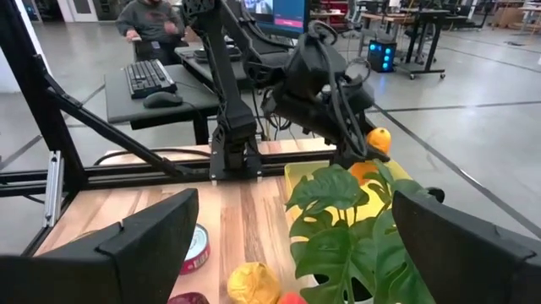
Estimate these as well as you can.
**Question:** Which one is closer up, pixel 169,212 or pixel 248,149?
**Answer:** Pixel 169,212.

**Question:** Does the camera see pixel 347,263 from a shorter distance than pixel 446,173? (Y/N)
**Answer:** Y.

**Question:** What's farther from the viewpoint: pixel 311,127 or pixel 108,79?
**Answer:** Pixel 108,79.

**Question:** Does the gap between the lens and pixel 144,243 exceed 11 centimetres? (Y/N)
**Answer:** N.

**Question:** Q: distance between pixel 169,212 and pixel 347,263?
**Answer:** 22.5 centimetres.

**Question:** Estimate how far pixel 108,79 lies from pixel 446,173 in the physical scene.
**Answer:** 237.6 centimetres.

